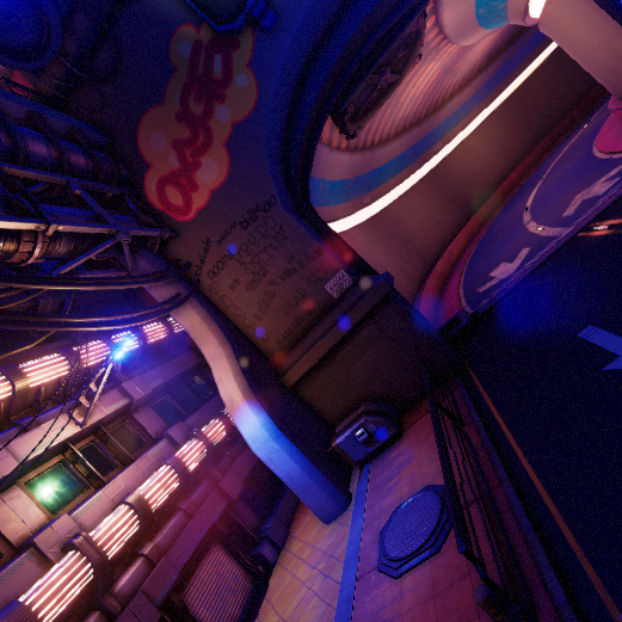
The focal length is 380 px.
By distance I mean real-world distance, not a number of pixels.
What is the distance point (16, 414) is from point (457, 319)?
658 inches

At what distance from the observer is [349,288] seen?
1385cm

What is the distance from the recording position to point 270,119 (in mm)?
13739

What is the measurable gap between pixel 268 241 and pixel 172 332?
6.03 meters

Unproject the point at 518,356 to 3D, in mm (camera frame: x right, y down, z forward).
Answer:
(5749, 1291, 10812)

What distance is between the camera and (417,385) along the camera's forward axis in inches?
528

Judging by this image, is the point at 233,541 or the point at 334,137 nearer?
the point at 233,541

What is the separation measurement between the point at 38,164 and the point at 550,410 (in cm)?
1458

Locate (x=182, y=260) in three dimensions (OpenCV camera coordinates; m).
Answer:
(-5.14, -1.95, 15.06)

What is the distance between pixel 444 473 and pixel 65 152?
13.4 metres

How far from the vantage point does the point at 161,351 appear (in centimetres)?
1588

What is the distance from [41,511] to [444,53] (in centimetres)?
3429

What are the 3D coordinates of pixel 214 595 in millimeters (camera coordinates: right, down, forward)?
(-2705, 7934, 10180)

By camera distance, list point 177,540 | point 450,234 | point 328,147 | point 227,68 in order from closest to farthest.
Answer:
1. point 177,540
2. point 227,68
3. point 328,147
4. point 450,234

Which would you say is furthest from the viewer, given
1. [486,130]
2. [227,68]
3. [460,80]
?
[486,130]

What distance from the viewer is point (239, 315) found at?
587 inches

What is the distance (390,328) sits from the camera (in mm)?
13310

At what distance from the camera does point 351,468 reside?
13078mm

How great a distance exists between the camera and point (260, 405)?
453 inches

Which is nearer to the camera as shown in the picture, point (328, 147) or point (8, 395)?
point (8, 395)

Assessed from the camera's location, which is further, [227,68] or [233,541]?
[227,68]

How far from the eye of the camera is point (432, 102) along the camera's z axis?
37.8 meters

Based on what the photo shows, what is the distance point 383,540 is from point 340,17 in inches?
683
